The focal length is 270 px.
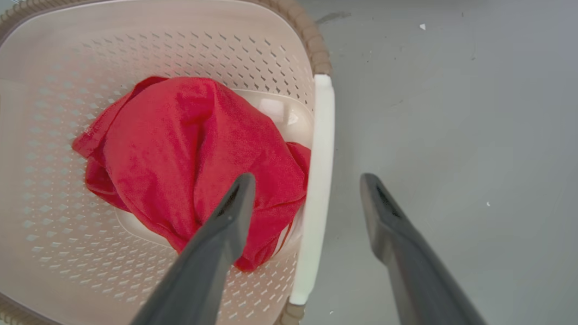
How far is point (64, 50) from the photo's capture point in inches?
10.51

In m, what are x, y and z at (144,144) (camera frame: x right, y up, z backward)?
(-0.140, 0.018, -0.265)

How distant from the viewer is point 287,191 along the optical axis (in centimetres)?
25.8

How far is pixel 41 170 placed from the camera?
284 mm

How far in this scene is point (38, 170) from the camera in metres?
0.282

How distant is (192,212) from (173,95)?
0.115 metres

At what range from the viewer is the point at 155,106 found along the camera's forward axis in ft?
0.875

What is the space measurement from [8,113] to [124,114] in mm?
103

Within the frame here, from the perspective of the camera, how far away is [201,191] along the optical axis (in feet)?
0.841

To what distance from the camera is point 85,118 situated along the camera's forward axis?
1.008 ft

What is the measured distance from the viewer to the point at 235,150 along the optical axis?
0.828ft

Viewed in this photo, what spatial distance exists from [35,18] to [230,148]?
0.205 m

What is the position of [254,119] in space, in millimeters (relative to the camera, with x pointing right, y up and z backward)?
(-33, 42, -262)

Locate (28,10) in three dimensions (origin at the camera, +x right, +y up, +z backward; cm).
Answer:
(-22.7, 13.2, -23.1)

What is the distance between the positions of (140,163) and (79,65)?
126 millimetres

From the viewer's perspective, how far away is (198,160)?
10.68 inches

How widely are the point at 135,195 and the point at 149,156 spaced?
3.9 cm

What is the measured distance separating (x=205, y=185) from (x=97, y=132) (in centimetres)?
14.1
